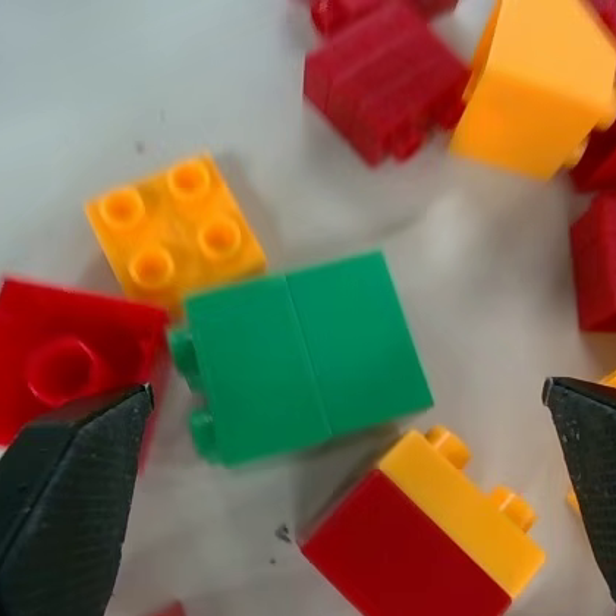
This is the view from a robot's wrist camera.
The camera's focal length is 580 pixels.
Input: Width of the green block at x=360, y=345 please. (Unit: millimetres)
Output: 20 mm.
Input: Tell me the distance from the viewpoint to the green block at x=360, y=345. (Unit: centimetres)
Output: 11.1 cm.
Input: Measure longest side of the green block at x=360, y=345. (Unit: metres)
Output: 0.033 m.
